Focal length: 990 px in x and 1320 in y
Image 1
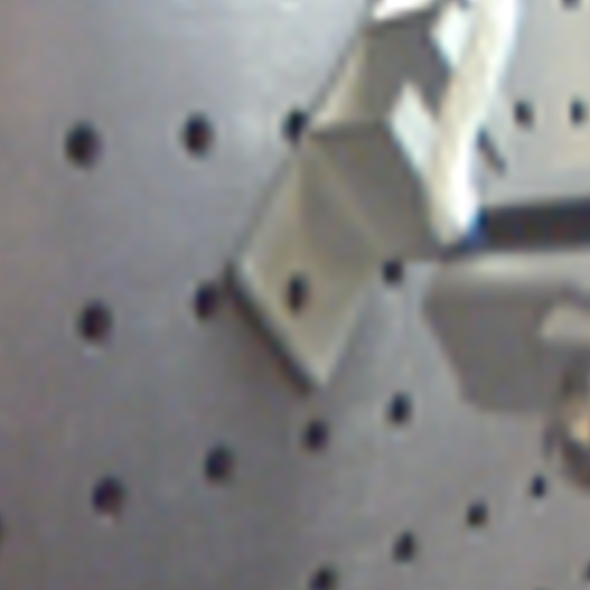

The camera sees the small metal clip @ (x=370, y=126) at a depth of 184 mm.
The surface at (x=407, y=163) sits 185 mm from the camera.
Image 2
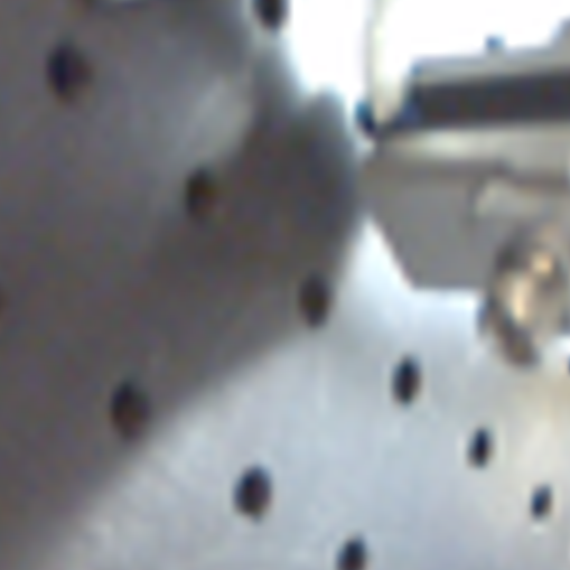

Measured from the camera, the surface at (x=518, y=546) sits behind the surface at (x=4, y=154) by 76 mm.
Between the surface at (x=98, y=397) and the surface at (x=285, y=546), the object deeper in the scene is the surface at (x=285, y=546).
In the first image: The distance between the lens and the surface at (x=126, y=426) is 179 mm.
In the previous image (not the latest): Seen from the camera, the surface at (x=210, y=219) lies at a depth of 189 mm.
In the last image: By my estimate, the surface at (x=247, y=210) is 140 mm from the camera.
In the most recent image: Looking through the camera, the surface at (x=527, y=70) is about 131 mm away.
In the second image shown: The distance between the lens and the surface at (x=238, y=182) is 139 mm.
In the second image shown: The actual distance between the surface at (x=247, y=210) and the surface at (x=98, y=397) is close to 30 mm.
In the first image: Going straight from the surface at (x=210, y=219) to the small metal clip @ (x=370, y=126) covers 33 mm.
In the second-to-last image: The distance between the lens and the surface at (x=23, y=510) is 166 mm.
